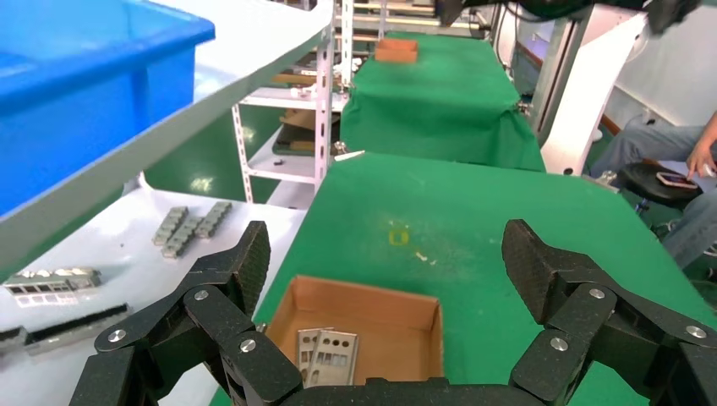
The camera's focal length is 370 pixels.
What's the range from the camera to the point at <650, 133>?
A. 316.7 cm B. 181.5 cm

B.

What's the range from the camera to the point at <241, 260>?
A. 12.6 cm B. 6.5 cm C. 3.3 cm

A.

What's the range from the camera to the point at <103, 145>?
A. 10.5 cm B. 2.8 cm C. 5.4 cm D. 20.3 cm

D.

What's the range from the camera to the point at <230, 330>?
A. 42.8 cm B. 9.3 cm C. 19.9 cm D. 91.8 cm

B.

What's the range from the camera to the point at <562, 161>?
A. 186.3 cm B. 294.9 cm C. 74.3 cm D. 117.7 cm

A.

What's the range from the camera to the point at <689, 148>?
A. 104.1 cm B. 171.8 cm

B.

